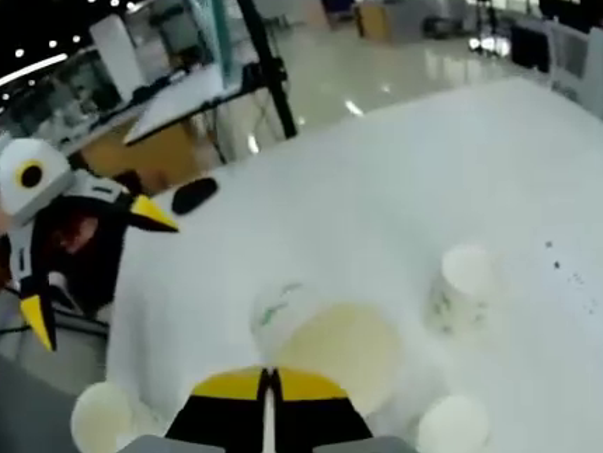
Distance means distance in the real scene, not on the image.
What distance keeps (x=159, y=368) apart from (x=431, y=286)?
32.8cm

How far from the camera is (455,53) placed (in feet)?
11.481

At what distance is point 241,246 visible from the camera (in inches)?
16.49

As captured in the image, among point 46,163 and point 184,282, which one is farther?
point 184,282

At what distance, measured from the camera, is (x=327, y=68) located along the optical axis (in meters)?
3.798

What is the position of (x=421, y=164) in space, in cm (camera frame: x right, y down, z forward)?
(20.1, -10.2, 46.1)

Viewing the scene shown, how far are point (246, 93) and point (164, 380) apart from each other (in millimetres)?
509

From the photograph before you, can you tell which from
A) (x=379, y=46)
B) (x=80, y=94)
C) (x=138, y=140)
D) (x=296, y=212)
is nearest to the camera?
(x=296, y=212)

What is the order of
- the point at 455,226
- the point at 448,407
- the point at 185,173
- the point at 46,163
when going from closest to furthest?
the point at 448,407 < the point at 46,163 < the point at 455,226 < the point at 185,173

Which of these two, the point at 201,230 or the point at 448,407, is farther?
the point at 201,230

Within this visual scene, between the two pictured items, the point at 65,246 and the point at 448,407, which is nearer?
the point at 448,407

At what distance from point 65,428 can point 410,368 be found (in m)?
0.412

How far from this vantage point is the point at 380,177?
18.08 inches

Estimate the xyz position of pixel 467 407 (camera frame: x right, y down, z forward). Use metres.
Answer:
(0.112, 0.114, 0.145)

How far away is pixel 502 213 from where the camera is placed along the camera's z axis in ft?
1.143

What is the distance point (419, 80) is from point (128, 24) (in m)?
5.496

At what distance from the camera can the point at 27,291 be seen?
162 millimetres

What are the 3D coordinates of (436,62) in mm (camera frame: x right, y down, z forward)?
(1899, -2215, 3311)

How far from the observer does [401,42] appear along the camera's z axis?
4142 mm

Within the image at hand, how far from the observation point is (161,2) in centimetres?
414.8

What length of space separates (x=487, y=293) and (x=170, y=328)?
1.154 ft

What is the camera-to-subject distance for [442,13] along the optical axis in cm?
353.5

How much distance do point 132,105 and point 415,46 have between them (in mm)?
4320
